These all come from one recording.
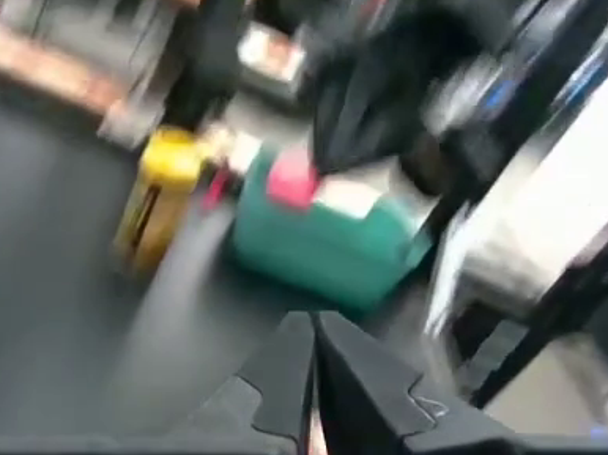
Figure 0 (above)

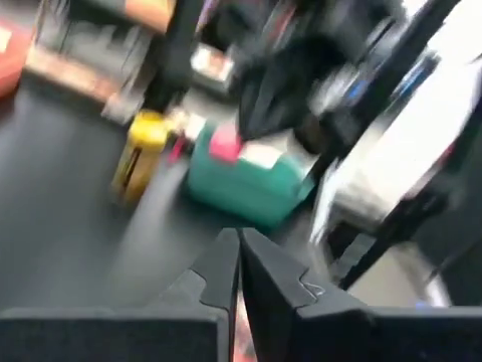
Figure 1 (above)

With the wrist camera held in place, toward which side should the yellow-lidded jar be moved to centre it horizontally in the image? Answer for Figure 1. Right
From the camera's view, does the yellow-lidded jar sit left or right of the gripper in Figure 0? Left
